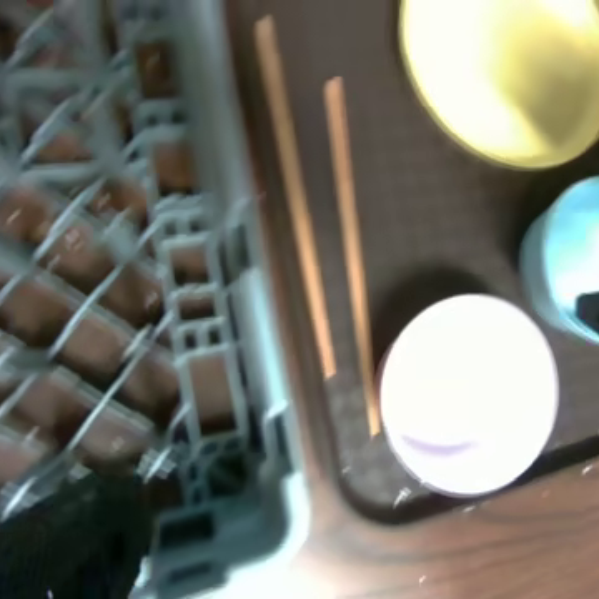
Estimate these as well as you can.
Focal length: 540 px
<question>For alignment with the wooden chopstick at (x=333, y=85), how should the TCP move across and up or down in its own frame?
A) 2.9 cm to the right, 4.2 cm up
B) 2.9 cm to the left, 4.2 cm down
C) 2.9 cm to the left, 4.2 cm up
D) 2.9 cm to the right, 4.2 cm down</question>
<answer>C) 2.9 cm to the left, 4.2 cm up</answer>
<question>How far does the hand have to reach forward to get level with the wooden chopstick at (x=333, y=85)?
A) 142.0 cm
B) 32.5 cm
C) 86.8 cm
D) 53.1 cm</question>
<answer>B) 32.5 cm</answer>
